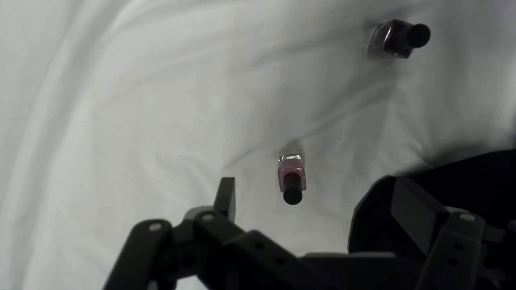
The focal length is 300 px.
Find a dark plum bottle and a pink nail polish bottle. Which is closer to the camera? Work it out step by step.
Dark plum bottle: pixel (397, 40), depth ≈ 24.8 cm
Pink nail polish bottle: pixel (291, 167), depth ≈ 29.6 cm
Depths: 24.8 < 29.6
Answer: dark plum bottle
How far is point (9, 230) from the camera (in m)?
0.400
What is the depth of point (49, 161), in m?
0.369
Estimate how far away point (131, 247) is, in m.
0.096
